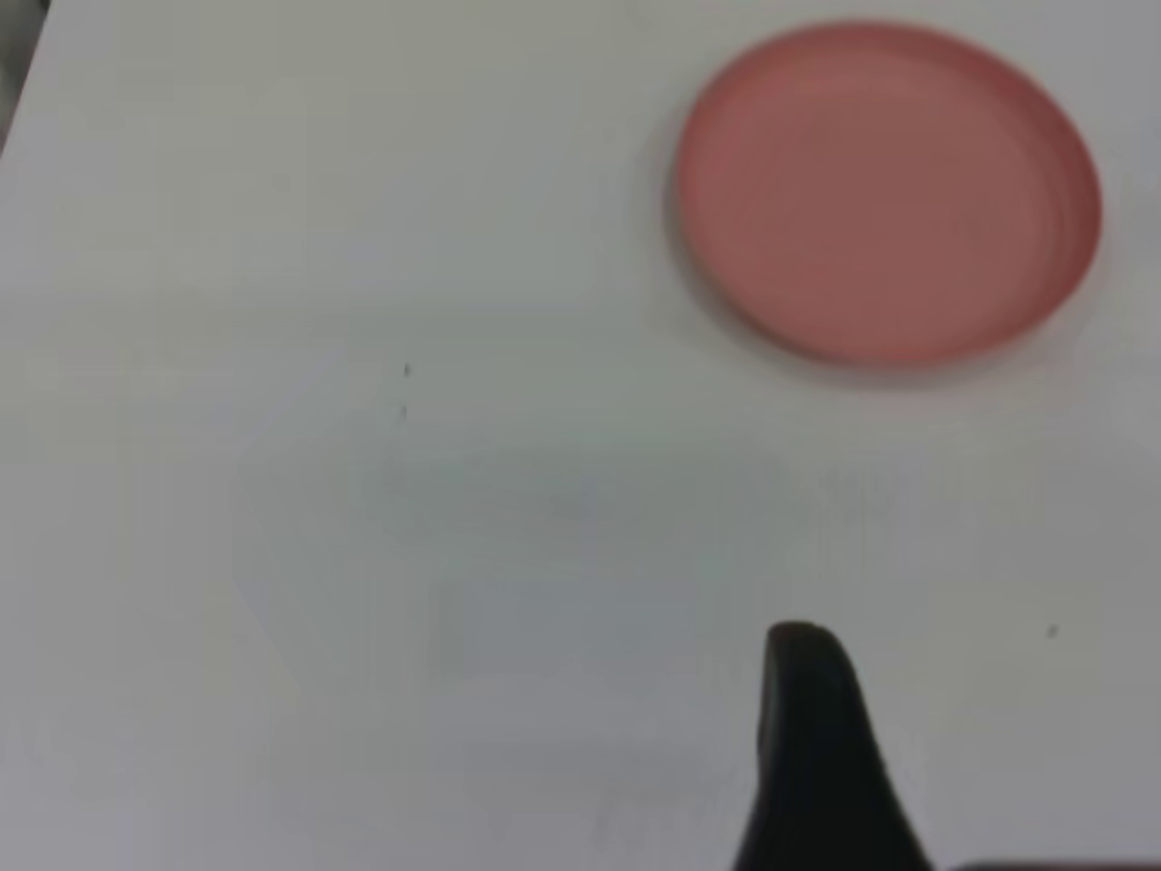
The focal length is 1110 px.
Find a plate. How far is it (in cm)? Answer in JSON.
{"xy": [889, 191], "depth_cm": 54.8}
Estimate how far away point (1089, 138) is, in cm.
56.5
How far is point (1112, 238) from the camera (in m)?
0.54
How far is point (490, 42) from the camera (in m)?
0.58
